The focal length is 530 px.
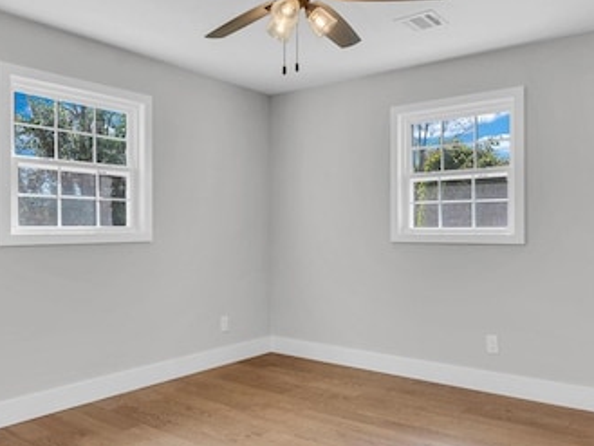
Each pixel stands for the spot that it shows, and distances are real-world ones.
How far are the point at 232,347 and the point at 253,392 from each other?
94cm

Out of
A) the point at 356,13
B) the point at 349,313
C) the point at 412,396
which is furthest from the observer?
the point at 349,313

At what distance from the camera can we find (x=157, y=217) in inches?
168

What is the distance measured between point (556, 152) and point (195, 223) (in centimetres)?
288

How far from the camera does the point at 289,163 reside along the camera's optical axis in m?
5.11

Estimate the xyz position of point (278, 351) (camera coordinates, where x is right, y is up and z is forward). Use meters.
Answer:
(-0.16, -1.25, 5.16)

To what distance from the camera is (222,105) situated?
188 inches

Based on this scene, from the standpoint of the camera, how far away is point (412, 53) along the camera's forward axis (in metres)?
3.94

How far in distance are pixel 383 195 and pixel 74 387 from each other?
274 cm

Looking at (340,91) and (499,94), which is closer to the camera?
(499,94)

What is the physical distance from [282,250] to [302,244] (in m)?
0.26

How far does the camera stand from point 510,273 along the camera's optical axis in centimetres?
377

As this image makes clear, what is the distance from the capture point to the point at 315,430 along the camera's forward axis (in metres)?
3.20

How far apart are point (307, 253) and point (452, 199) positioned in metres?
1.47

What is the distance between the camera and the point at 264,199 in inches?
206

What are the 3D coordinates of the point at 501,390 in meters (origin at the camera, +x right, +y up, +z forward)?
(1.50, -1.23, 3.78)

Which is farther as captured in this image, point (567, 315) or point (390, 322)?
point (390, 322)

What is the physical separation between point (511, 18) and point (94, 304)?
11.1 ft

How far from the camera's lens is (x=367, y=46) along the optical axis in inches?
149

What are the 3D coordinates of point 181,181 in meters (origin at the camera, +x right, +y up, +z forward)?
(-0.95, 0.35, 4.43)

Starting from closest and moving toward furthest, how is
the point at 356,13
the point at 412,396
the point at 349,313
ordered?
the point at 356,13 < the point at 412,396 < the point at 349,313

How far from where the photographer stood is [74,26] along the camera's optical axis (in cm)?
353

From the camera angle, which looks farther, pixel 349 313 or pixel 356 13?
pixel 349 313
